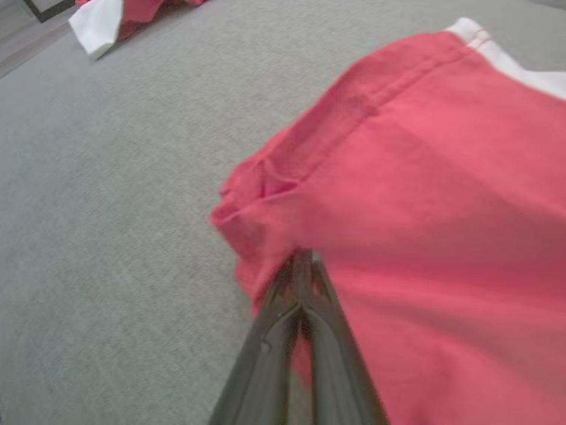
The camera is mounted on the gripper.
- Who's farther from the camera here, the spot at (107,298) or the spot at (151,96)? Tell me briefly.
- Farther: the spot at (151,96)
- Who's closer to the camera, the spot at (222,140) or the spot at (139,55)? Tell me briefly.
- The spot at (222,140), I think.
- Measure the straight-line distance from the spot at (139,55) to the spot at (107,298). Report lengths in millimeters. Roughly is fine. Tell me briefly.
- ~247 mm
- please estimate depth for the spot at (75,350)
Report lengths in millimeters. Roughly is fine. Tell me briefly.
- 143 mm.
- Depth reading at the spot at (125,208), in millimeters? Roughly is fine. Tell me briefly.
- I'd say 181 mm.
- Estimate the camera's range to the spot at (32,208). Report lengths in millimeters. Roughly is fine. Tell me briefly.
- Approximately 213 mm.
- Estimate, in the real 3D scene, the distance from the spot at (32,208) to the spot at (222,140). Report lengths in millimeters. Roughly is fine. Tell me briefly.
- I get 151 mm.
